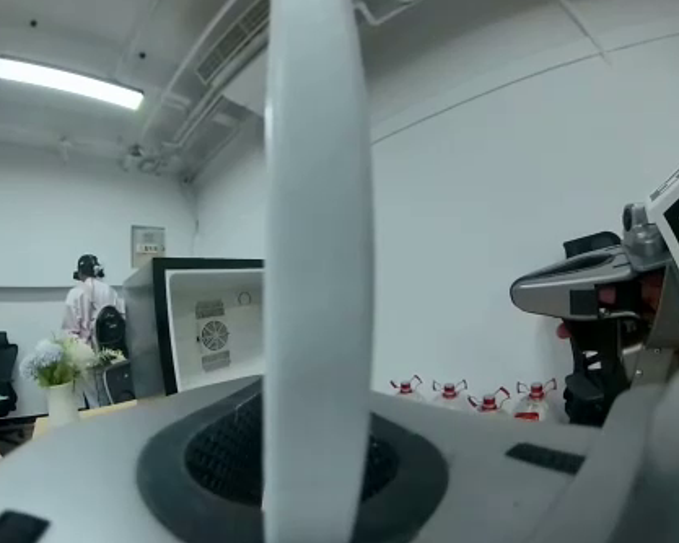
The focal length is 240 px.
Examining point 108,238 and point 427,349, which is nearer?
point 427,349

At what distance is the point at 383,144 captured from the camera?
1746mm

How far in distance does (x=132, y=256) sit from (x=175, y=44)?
237.1 cm

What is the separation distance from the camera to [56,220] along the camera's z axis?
4.915 ft

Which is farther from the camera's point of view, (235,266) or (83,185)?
(83,185)

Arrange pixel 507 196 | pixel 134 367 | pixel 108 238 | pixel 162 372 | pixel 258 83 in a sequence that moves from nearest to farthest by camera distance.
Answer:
pixel 162 372
pixel 134 367
pixel 507 196
pixel 258 83
pixel 108 238

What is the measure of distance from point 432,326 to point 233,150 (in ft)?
9.24

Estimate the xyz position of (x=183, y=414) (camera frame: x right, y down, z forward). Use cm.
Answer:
(-4.7, 4.7, 6.2)

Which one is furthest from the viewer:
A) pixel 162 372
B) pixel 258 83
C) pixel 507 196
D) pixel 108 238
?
pixel 108 238

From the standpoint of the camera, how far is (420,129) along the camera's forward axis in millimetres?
1620

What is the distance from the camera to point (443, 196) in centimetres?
157.2

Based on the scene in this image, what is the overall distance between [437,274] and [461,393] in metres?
0.72

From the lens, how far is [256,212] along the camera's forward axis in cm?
243.4

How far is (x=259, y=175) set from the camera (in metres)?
2.41

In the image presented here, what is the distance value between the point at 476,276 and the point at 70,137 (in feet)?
12.96

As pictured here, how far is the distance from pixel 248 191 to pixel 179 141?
3.597 ft

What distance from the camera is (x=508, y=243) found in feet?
4.57

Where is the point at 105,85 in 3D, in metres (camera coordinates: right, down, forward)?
(-1.645, -1.389, 0.994)

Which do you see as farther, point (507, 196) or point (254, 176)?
point (254, 176)

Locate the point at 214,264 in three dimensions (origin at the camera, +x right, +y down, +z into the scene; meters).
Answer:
(-0.242, -0.011, 0.436)

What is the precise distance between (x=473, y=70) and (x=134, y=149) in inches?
124.76

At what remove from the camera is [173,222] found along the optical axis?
278.1 cm

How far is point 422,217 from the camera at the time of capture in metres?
1.64
